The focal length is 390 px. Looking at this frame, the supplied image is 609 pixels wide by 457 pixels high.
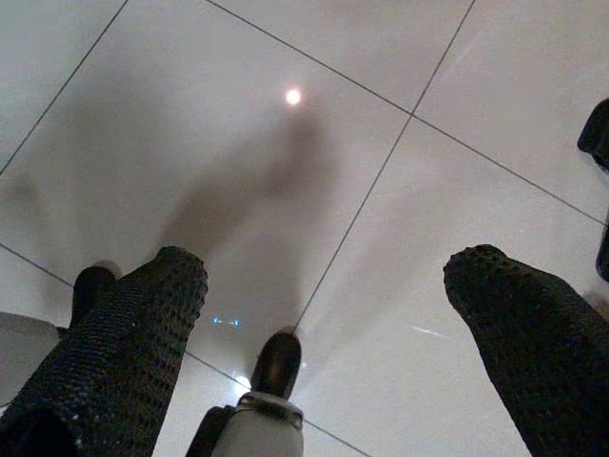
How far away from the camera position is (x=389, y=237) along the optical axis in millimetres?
642

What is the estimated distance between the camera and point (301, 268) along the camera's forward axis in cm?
62.9

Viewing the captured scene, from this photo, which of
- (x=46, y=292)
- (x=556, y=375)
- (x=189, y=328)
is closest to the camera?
(x=556, y=375)

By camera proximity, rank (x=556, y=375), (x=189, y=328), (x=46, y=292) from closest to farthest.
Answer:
(x=556, y=375) < (x=189, y=328) < (x=46, y=292)

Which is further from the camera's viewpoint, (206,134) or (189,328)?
(206,134)

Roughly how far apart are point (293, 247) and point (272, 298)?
0.09 m

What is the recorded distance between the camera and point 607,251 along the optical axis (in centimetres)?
65.8

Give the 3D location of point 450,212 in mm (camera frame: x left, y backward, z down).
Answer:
(-245, -654, -27)

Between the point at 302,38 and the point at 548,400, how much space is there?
70.6 centimetres

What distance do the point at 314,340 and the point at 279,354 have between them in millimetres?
61

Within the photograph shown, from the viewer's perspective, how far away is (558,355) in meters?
0.07

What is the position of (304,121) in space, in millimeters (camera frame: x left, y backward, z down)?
(0, -657, -182)

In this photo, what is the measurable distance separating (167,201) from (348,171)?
30.2cm

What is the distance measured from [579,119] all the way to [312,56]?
19.17 inches

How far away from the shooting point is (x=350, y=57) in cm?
67.3

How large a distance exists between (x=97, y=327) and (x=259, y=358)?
0.58 meters

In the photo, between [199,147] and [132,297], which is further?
[199,147]

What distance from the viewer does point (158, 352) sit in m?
0.07

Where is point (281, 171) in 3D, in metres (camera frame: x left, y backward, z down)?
(0.039, -0.646, -0.094)

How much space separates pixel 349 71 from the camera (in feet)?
2.20

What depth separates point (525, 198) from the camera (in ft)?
2.19

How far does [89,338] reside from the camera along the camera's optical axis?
0.209 feet

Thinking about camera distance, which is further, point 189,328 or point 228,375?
point 228,375
